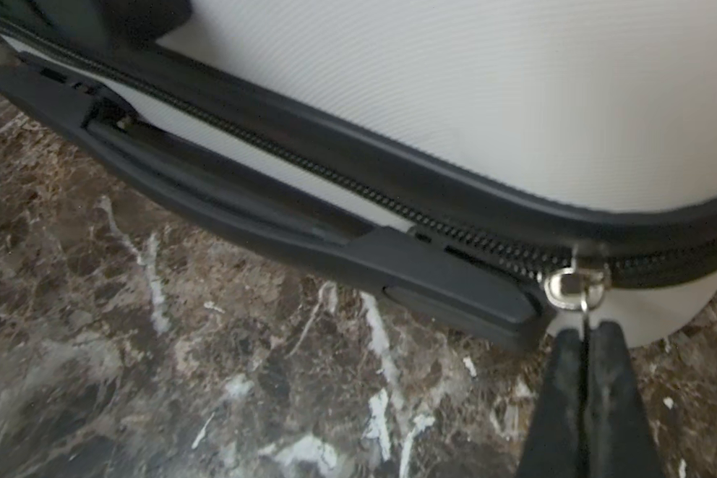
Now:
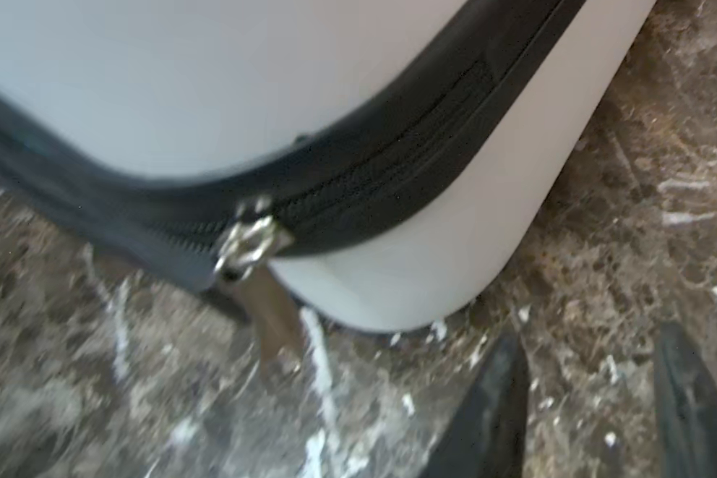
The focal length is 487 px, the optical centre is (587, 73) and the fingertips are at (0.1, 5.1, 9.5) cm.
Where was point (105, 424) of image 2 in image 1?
[150, 378]
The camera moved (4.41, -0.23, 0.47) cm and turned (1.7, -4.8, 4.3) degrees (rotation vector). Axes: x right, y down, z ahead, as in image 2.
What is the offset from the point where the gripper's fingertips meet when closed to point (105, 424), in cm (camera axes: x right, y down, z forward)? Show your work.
Match in image 1: (150, 378)
Lens distortion: small
Corrected for the turn = (150, 378) rotated by (-1.7, 4.8, -4.3) degrees = (234, 407)
Shift in x = 234 - 105 = 129 px
Pixels from centre = 234 - 587 = -353 px
Depth = (focal length * move right - pixels from centre * move ahead) / shift = (487 * 4.41 - (-353) * 0.47) / 129 = (2147.67 - (-165.91)) / 129 = 2313.58 / 129 = 17.9 cm
Right of the camera ~ -17.8 cm
Down from the camera ~ 12.0 cm
Offset = (right, down, depth) - fingertips = (-17.8, 12.0, 17.9) - (0.1, 5.1, 9.5) = (-17.9, 6.9, 8.4) cm
Between the fingers? no
